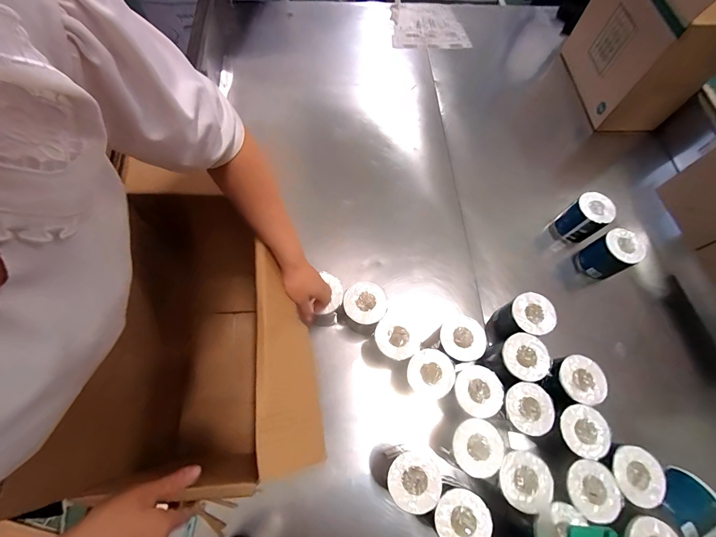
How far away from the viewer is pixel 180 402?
66.0cm

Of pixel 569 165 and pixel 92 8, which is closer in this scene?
pixel 92 8

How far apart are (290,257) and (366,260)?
38.4cm

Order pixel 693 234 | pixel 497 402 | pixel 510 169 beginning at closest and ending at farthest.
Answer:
pixel 497 402, pixel 693 234, pixel 510 169

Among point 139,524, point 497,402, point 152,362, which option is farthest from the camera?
point 152,362

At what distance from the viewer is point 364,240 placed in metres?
0.901

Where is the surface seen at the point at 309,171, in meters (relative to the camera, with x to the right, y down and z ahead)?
(-0.158, -0.317, 1.054)

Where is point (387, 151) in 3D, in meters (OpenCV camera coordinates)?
(0.093, -0.367, 1.007)

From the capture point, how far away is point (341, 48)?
1.160 m

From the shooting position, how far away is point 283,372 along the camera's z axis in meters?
0.441

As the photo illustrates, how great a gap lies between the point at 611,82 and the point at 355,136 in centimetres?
81.4

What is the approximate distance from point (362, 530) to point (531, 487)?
423 millimetres

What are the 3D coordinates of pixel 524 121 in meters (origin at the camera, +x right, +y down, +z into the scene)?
(0.639, -0.565, 1.234)

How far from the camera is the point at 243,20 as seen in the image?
119.2cm

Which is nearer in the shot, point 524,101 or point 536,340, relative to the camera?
point 536,340

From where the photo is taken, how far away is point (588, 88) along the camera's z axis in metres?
1.082

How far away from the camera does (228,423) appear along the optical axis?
66.3 centimetres

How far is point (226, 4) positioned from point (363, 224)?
3.217 feet

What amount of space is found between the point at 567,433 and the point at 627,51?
1053 mm

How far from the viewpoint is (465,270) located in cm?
85.7

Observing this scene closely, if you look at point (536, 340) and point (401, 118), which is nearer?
point (536, 340)

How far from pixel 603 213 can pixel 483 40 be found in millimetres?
1008

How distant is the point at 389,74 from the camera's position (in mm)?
1170
